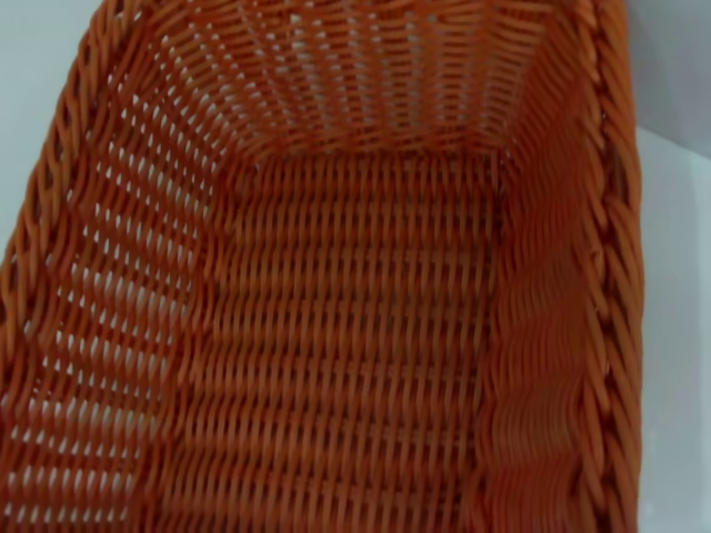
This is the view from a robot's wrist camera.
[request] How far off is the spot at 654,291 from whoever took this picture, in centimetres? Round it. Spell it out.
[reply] Twenty-seven centimetres
